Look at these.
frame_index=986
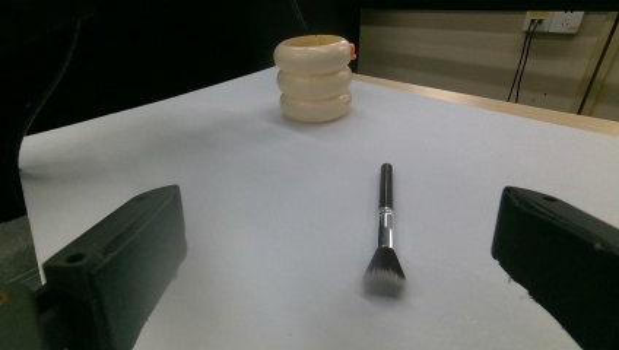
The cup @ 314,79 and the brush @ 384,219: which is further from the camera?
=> cup
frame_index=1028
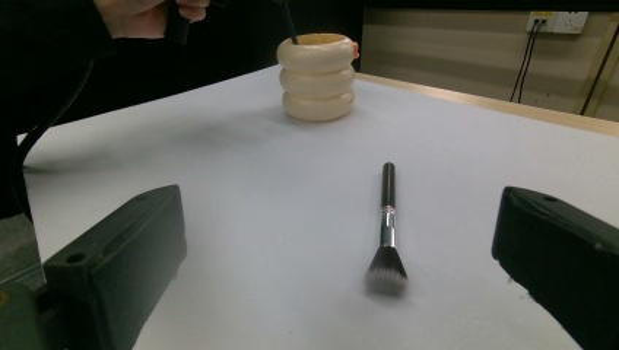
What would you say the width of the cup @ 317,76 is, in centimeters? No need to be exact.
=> 10
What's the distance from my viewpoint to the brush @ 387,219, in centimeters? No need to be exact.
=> 24
